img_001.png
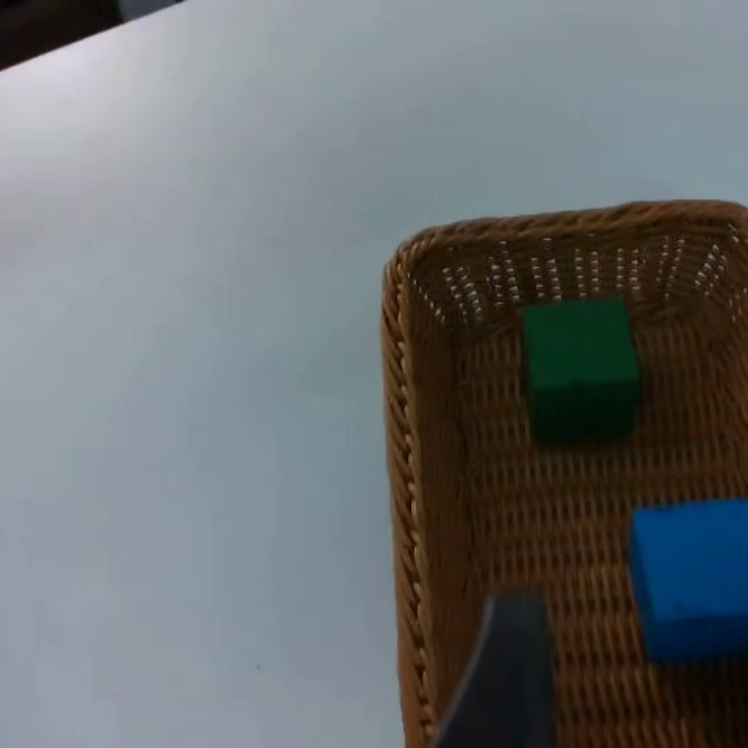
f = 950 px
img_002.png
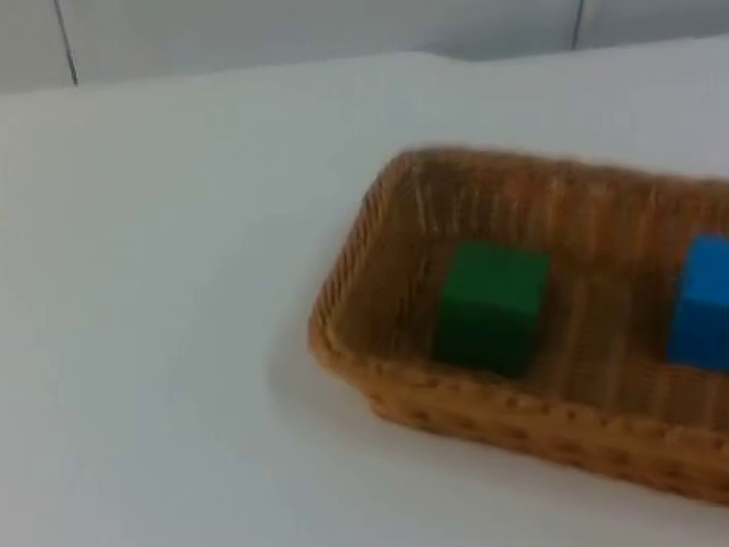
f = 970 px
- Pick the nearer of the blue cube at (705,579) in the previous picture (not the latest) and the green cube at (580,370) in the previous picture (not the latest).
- the blue cube
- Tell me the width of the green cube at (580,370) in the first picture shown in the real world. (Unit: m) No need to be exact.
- 0.05 m
